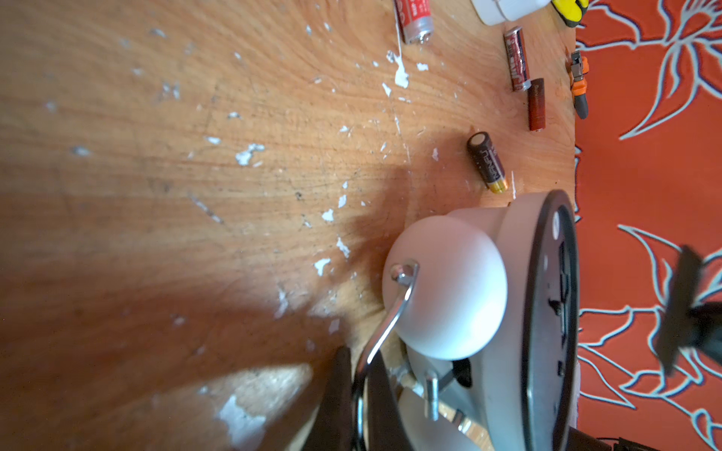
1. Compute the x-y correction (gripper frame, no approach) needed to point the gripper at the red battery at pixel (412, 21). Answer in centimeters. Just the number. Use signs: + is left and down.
[-2.1, -11.1]
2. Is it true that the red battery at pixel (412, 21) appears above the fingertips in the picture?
yes
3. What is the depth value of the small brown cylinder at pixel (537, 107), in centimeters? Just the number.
26.5
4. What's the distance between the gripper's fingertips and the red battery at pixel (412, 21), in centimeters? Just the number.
13.6
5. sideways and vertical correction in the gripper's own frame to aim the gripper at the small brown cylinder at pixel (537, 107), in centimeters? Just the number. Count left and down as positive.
[-18.0, -6.5]
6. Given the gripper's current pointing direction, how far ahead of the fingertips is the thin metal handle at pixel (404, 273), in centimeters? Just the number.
0.9
